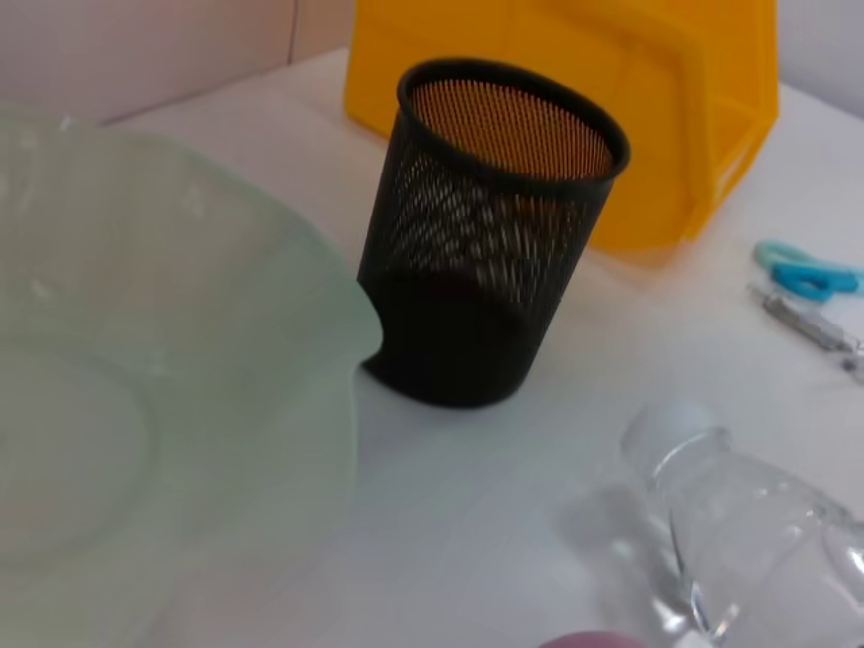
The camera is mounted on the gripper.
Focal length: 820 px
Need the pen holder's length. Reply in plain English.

End to end, the pen holder spans about 5.1 in.

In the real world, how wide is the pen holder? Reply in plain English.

A gripper closing on the pen holder needs an opening of about 3.0 in.

